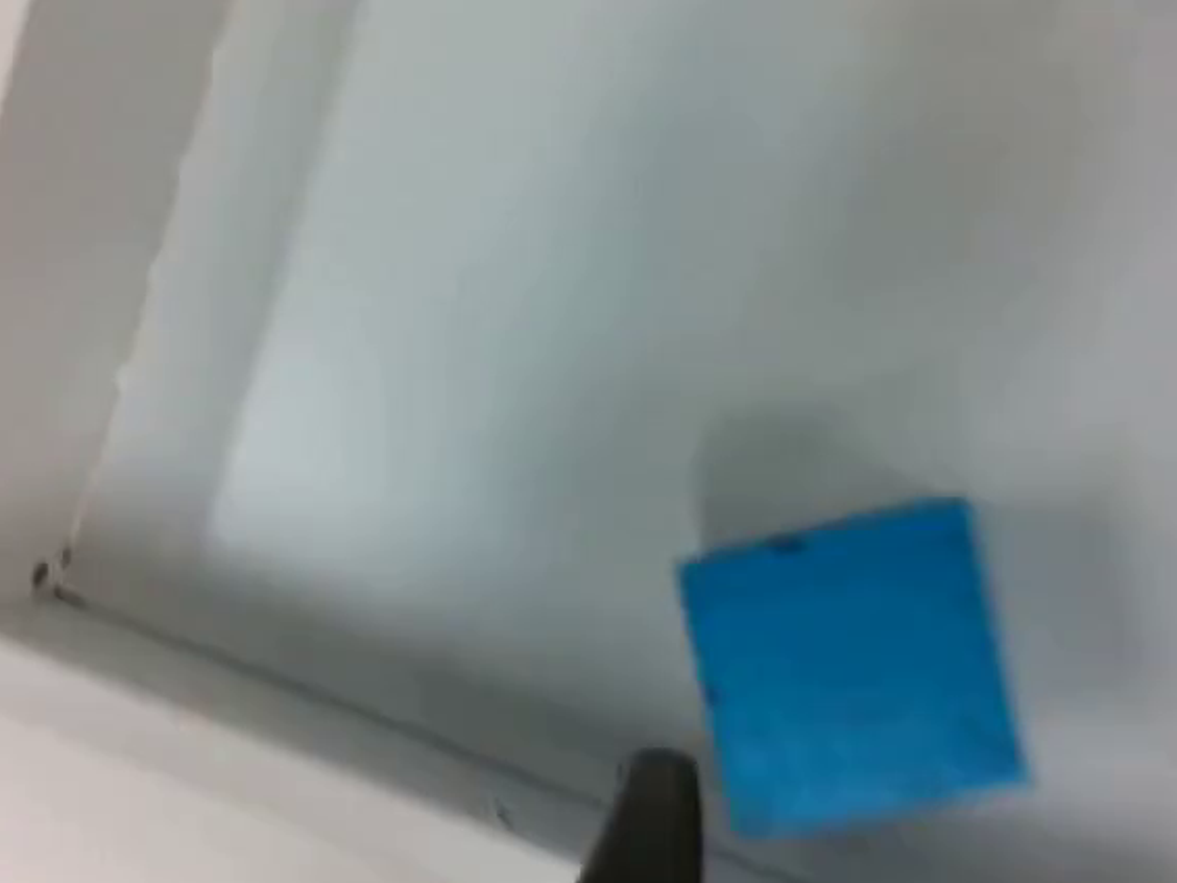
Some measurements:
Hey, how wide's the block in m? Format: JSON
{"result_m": 0.050}
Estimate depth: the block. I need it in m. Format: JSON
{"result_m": 0.212}
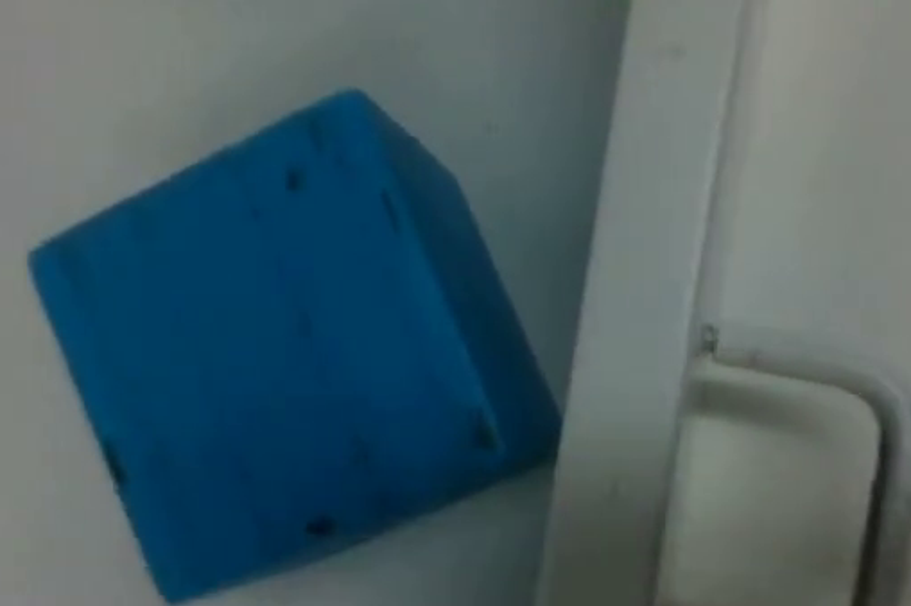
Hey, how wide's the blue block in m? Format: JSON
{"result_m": 0.067}
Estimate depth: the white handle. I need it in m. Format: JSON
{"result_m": 0.168}
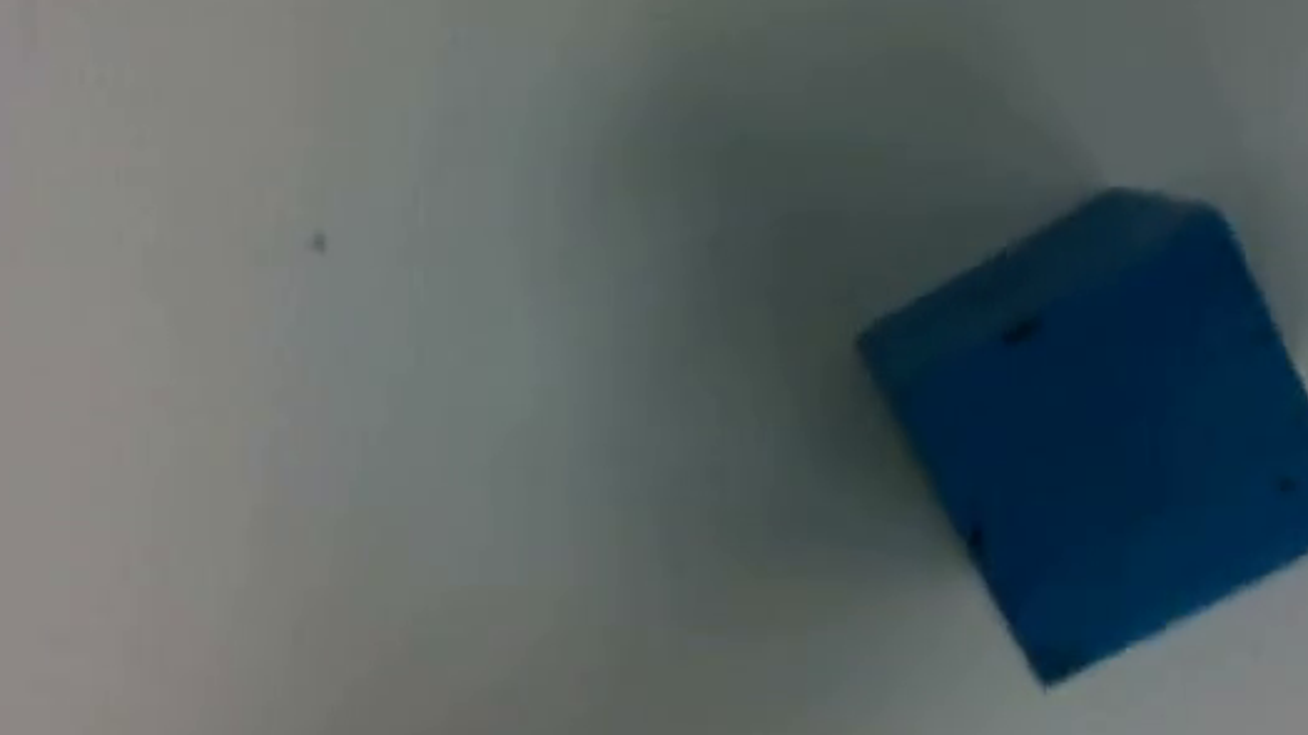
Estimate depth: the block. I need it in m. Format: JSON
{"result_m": 0.201}
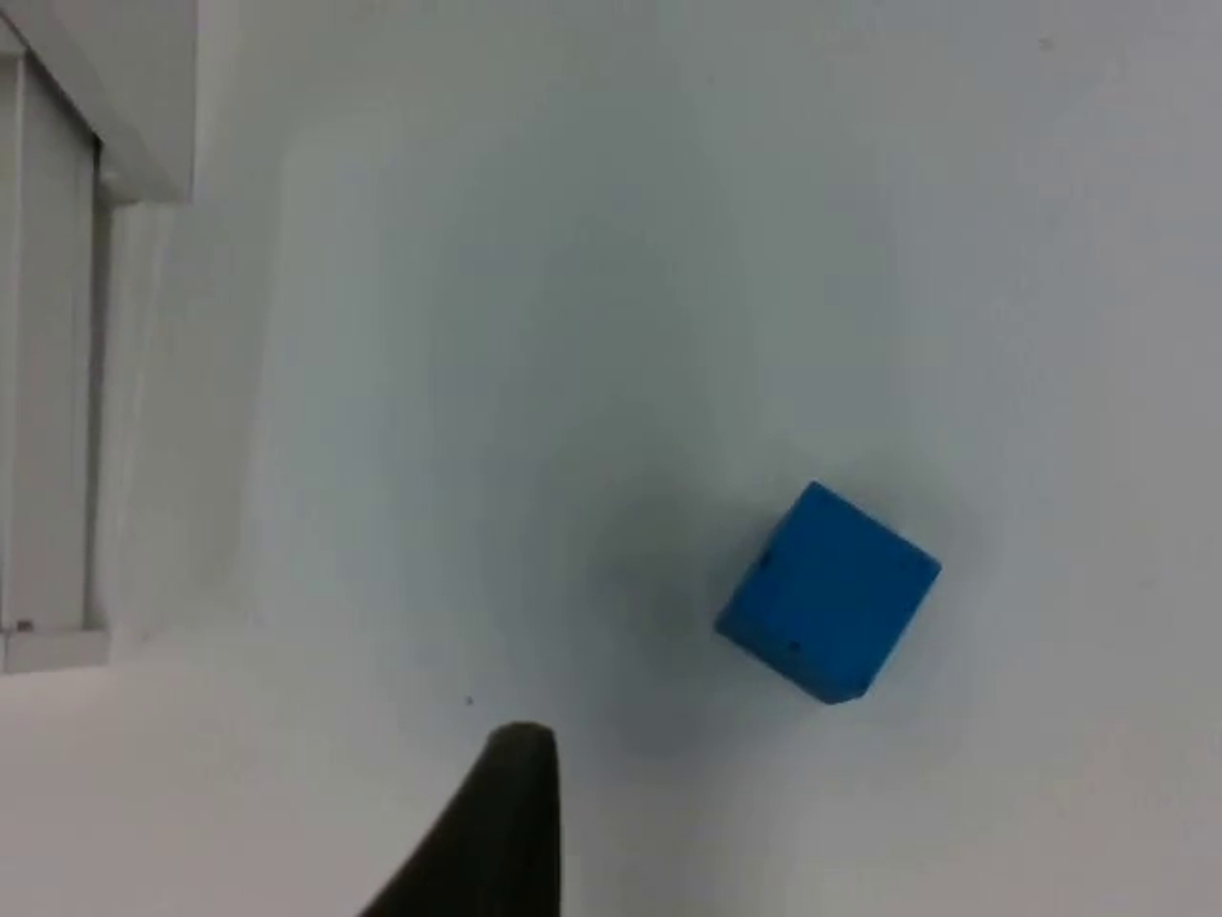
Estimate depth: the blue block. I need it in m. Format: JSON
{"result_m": 0.355}
